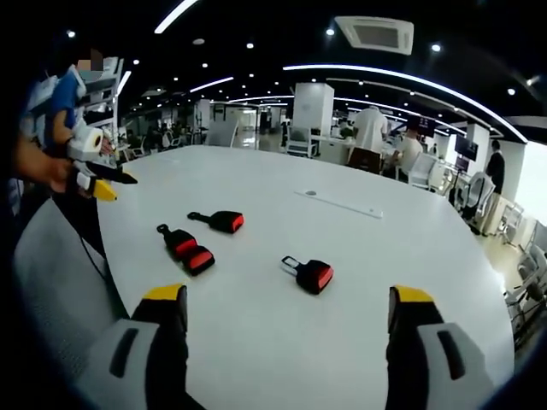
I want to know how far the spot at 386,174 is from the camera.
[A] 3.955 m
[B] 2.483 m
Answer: [B] 2.483 m
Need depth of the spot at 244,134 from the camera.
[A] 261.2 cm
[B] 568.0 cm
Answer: [B] 568.0 cm
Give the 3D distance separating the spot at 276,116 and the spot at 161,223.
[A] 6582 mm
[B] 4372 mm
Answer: [A] 6582 mm
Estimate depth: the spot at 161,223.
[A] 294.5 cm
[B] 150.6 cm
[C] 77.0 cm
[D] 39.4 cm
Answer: [D] 39.4 cm
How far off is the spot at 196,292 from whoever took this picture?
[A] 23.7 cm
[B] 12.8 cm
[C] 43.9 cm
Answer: [A] 23.7 cm
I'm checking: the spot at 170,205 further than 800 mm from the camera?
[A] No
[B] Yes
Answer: [A] No
